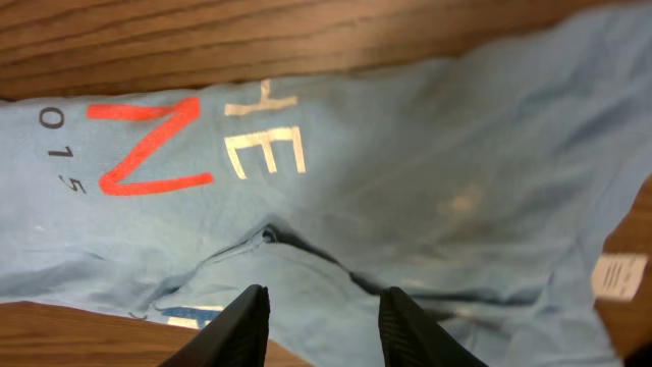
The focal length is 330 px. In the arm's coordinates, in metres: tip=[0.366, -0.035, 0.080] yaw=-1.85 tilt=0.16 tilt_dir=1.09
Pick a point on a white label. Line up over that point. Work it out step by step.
White label: at (613, 277)
Going straight down, the gripper lands at: (344, 205)
Offset right in the picture ≈ 0.136 m
Offset up in the picture ≈ -0.039 m
Picture right, in the arm's axes = (cos(yaw), sin(yaw)) = (cos(-1.85), sin(-1.85)) = (-0.276, -0.961)
Picture up, in the arm's axes = (-sin(yaw), cos(yaw)) = (0.961, -0.276)
Move = offset right × picture right + offset up × picture up = 0.136 × (-0.276, -0.961) + (-0.039) × (0.961, -0.276) = (-0.075, -0.120) m
New position = tip + move = (0.366, -0.035) + (-0.075, -0.120) = (0.291, -0.155) m
Length of the move = √((-0.075)² + (-0.120)²) = 0.142 m
Already lined up (within 0.02 m)? 0.142 ≥ 0.02, so no
